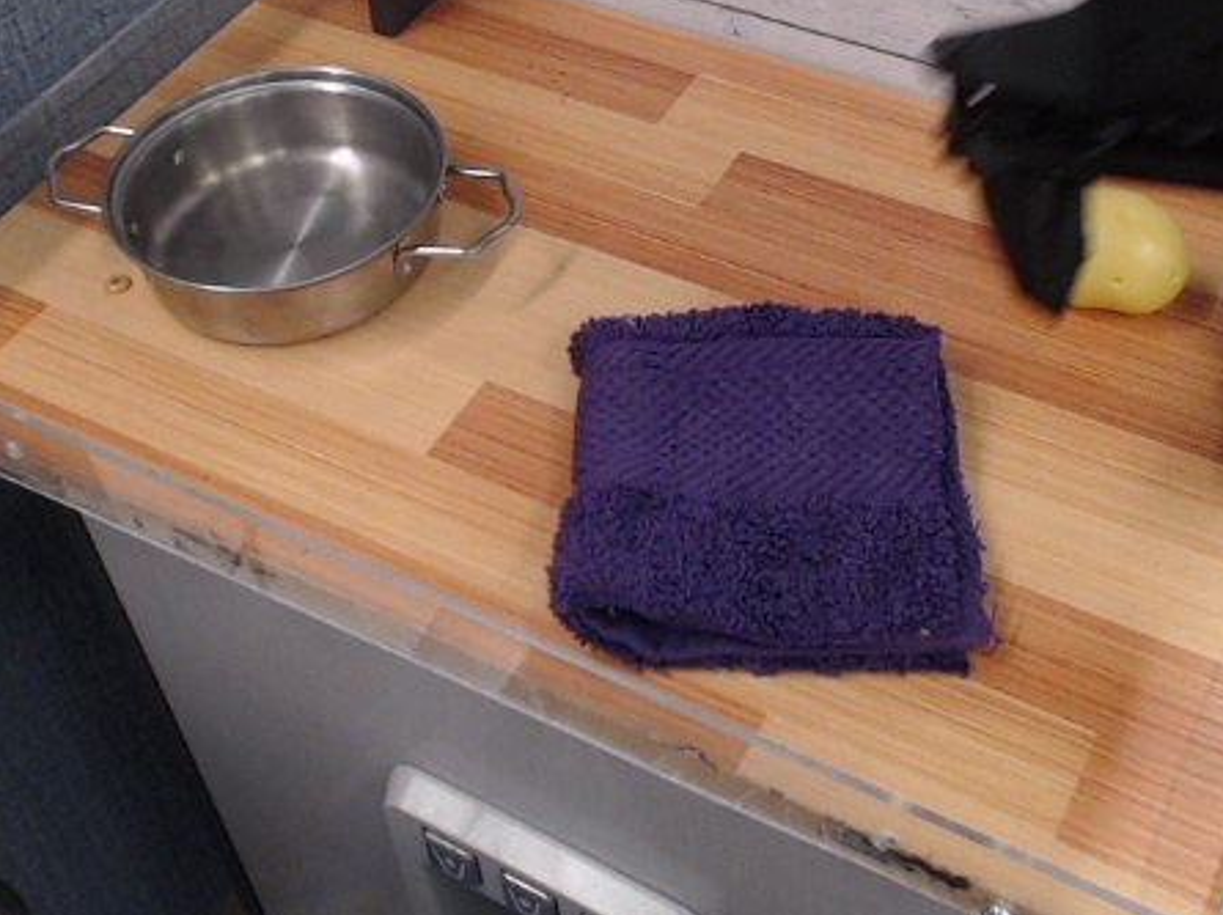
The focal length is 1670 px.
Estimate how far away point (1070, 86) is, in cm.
33.2
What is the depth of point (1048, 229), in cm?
35.8
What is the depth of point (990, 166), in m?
0.35
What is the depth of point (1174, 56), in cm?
31.3
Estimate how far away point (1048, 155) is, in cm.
34.7
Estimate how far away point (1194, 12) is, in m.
0.30
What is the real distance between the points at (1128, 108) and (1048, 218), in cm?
3.7
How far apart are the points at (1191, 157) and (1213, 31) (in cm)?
4.0
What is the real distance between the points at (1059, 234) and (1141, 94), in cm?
5.3
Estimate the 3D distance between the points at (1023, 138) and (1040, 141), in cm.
0.5
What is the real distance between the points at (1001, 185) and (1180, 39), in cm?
5.5
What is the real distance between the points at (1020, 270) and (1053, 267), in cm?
0.8
